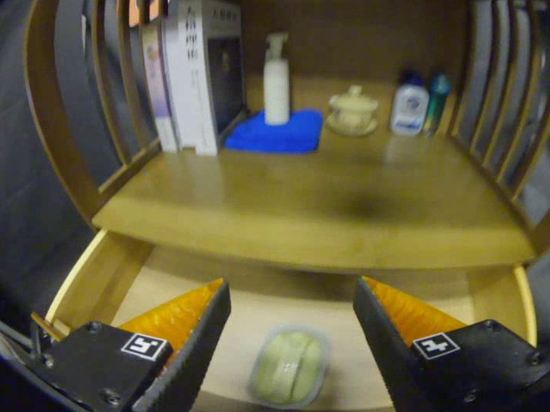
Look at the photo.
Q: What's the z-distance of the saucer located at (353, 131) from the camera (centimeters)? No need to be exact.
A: 37
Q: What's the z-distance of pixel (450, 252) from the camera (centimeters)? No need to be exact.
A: 18
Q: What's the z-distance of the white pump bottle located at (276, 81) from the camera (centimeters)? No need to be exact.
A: 37
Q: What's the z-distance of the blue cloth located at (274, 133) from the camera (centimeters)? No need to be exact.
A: 34
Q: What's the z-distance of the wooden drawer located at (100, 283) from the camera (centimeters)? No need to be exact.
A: 24
